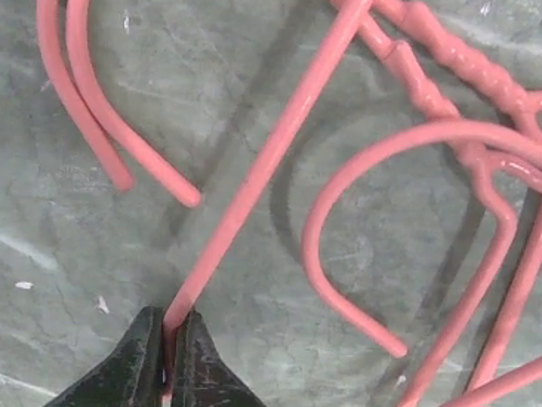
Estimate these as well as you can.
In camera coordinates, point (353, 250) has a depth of 5.6 inches.
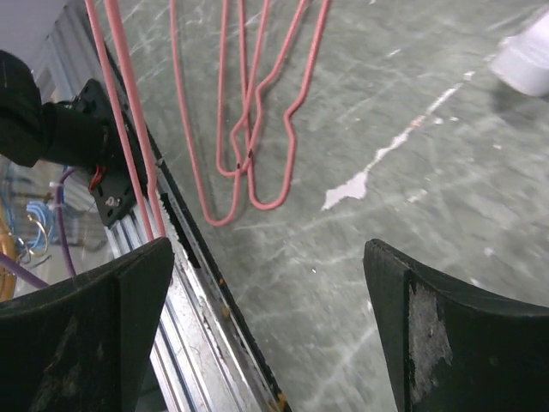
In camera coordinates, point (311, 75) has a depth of 10.2 inches.
